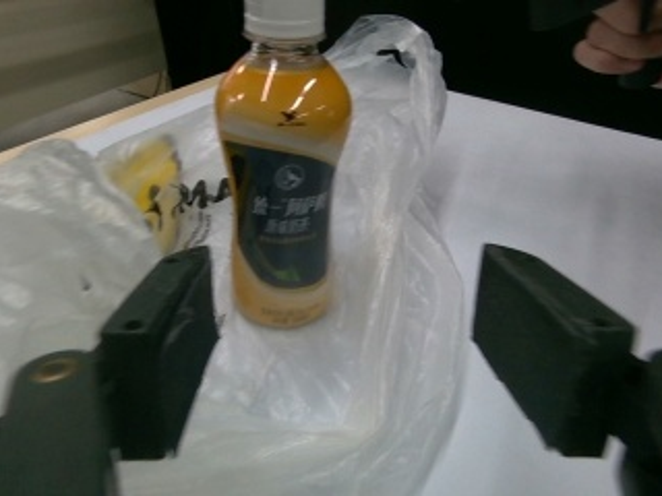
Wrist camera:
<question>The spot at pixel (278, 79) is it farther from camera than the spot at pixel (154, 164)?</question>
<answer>No</answer>
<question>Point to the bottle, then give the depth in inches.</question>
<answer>(282, 170), 7.5 inches</answer>
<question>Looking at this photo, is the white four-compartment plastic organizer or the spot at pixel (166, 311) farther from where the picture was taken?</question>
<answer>I don't see any white four-compartment plastic organizer in this image.</answer>
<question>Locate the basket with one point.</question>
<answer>I'd need a view that shows the basket, and this one doesn't.</answer>
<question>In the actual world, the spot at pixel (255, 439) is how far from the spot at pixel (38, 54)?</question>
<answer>About 65.7 inches</answer>
